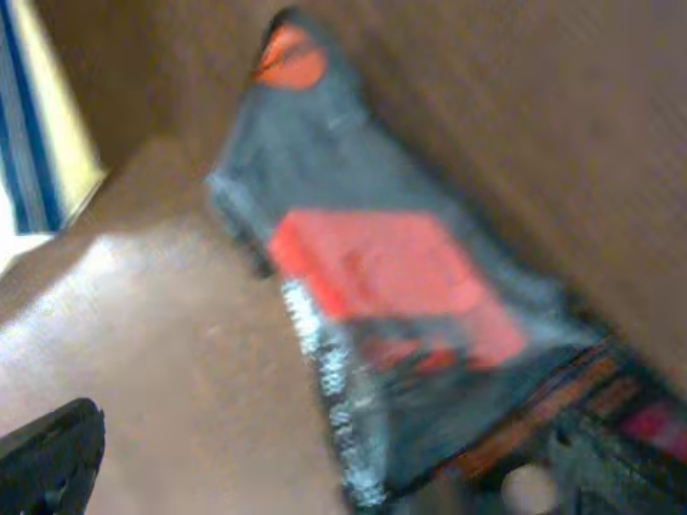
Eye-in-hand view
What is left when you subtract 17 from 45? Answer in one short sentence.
Subtracting 17 from 45 leaves 28.
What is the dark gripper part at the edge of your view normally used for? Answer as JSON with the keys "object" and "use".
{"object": "gripper", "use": "grasping and holding objects"}
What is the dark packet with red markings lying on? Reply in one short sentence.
The dark packet is lying on a brown surface.
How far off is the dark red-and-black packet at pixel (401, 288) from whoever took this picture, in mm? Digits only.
105
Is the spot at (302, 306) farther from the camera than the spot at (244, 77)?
No.
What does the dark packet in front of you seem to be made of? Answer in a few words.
Thin, flexible plastic wrapping
